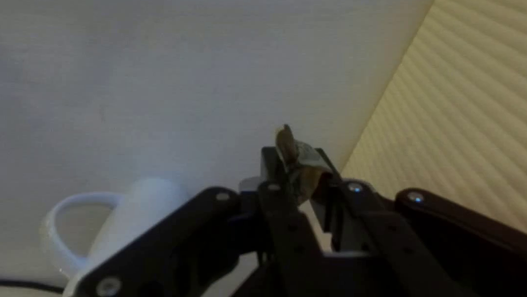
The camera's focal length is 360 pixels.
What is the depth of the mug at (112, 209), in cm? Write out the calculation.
Real size ≈ 9.6 cm
Edge pixels: (50, 260), (152, 178)
Size in pixels = √((152 - 50)² + (260 - 178)²) = 131 px
Depth = focal length × real size / size in pixels = 360 × 9.6 / 131 = 26.4 cm
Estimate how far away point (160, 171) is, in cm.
29.2
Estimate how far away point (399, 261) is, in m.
0.084
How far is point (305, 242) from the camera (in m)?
0.092
